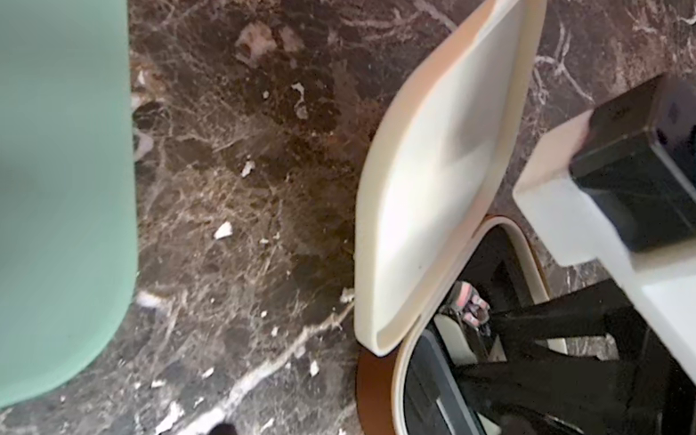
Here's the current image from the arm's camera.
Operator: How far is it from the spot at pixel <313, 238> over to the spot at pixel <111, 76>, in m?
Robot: 0.098 m
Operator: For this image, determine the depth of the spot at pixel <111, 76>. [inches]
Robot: 5.4 in
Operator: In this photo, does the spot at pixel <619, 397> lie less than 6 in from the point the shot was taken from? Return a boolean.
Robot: false
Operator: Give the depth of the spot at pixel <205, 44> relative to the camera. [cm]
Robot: 18.4 cm
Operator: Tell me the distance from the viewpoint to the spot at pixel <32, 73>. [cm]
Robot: 12.7 cm
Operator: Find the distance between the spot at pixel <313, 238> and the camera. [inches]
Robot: 8.6 in
